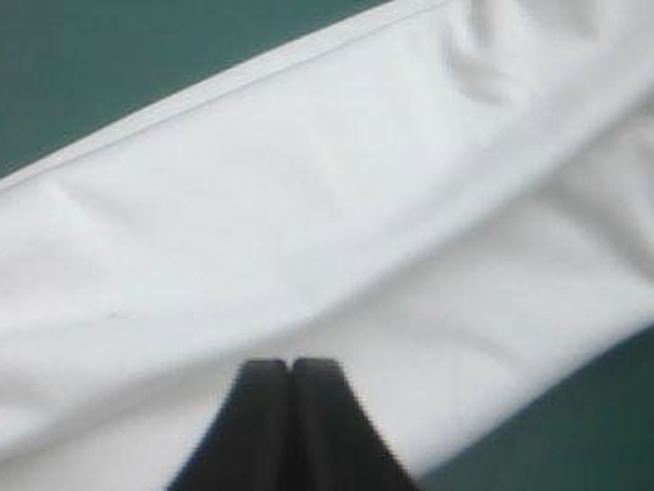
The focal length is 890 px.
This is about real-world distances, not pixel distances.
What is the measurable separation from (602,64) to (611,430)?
11.8 centimetres

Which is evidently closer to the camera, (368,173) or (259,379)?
(259,379)

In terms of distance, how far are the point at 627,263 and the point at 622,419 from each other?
0.05 metres

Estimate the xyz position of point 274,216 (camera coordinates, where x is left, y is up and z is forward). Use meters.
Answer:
(0.016, 0.009, 0.272)

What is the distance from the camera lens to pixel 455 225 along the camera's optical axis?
0.28m

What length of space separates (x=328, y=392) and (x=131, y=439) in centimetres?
15.4

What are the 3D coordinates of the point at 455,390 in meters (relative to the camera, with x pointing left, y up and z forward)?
(-0.039, -0.044, 0.278)

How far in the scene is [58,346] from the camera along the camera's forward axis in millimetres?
243

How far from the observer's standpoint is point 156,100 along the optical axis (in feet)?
0.91

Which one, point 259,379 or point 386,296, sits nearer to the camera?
point 259,379

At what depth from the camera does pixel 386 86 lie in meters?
0.29

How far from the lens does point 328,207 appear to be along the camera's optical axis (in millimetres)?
278

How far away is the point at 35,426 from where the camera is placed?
0.23 m

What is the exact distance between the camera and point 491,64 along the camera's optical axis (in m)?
0.30

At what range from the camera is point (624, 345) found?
297mm

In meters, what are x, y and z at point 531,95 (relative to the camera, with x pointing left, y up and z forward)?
(-0.067, 0.050, 0.296)

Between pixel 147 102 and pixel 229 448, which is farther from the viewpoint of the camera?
pixel 147 102

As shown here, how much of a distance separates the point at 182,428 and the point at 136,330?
0.098 ft

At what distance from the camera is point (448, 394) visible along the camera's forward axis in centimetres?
27.7

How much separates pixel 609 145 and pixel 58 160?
0.18 metres

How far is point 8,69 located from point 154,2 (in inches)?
2.05
